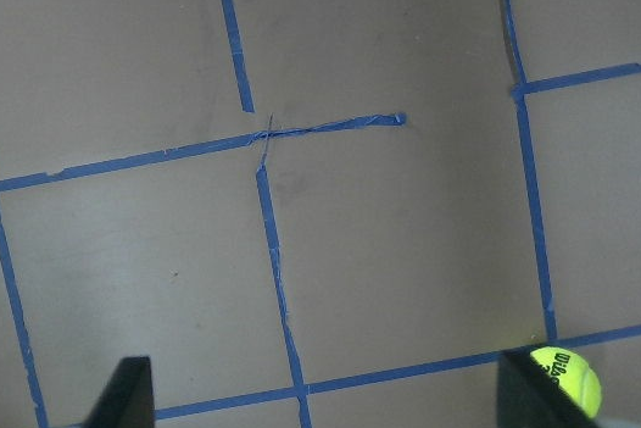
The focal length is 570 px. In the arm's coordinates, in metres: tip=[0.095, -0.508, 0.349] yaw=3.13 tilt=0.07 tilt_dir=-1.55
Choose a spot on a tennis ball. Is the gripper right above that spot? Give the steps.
Tennis ball: pixel (567, 368)
Going straight down, the gripper lands at: (297, 215)
Offset right in the picture ≈ 0.225 m
Offset up in the picture ≈ -0.131 m
Picture right, in the arm's axes = (cos(yaw), sin(yaw)) = (cos(3.13), sin(3.13)) = (-1.000, 0.012)
Picture up, in the arm's axes = (-sin(yaw), cos(yaw)) = (-0.012, -1.000)
Move = offset right × picture right + offset up × picture up = 0.225 × (-1.000, 0.012) + (-0.131) × (-0.012, -1.000) = (-0.223, 0.134) m
New position = tip + move = (0.095, -0.508) + (-0.223, 0.134) = (-0.128, -0.374) m
Length of the move = √((-0.223)² + 0.134²) = 0.260 m
Lined up (within 0.02 m)? 0.260 ≥ 0.02, so no
